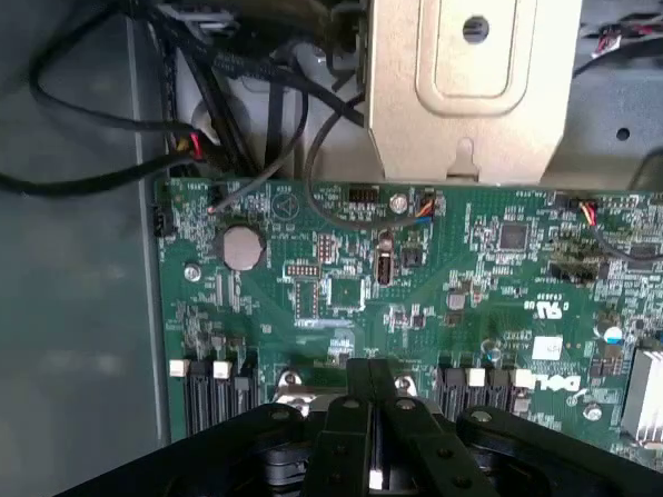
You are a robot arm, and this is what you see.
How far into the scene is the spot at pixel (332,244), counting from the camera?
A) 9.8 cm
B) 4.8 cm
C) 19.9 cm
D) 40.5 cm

C) 19.9 cm

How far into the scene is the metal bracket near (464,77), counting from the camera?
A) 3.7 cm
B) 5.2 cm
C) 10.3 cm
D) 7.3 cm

C) 10.3 cm

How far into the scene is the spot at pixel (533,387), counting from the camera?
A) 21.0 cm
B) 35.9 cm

A) 21.0 cm

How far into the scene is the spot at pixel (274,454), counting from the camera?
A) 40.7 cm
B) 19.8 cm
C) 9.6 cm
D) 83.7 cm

C) 9.6 cm

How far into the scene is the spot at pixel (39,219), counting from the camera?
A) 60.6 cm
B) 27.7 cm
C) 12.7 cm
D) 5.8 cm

C) 12.7 cm

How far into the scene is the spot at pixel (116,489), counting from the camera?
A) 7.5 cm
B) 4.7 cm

A) 7.5 cm

